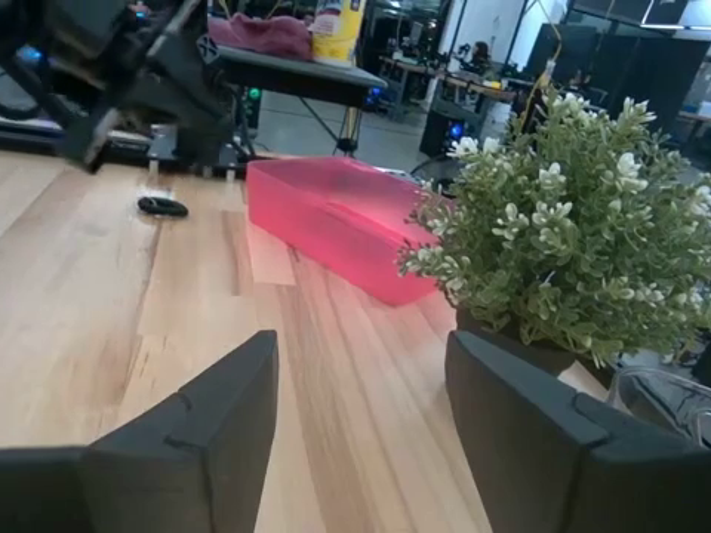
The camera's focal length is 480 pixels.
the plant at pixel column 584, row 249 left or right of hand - Right
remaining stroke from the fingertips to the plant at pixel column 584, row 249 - 12.6 centimetres
